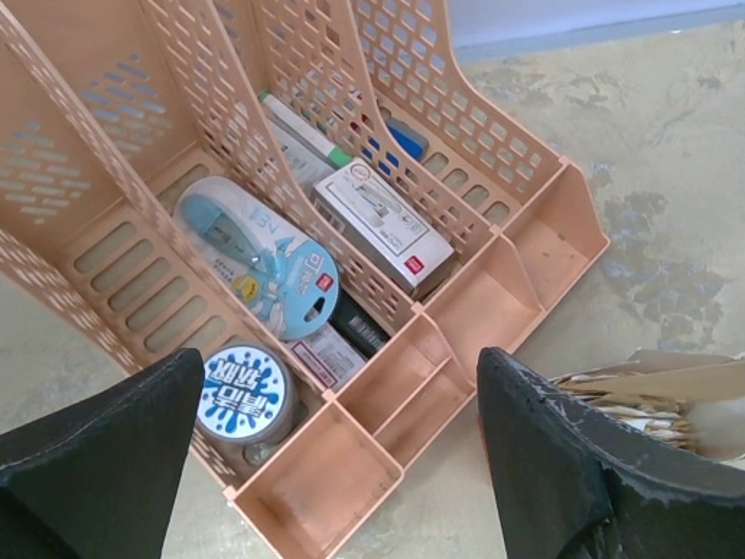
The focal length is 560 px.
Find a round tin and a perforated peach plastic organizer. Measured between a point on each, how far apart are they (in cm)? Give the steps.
Round tin: pixel (249, 392), depth: about 36.0 cm
Perforated peach plastic organizer: pixel (88, 55), depth: about 35.0 cm
Difference across the image: about 23.5 cm
Depth difference = 36.0 - 35.0 = 1.0 cm
Total distance = sqrt(difference across the image^2 + depth difference^2) = sqrt(23.5^2 + 1.0^2) = 23.5 cm
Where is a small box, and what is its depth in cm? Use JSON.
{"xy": [354, 200], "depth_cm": 43.5}
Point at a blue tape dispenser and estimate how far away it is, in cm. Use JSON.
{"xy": [273, 267], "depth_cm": 43.9}
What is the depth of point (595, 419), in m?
0.10
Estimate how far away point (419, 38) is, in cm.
43.9
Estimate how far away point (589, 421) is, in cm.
9.5
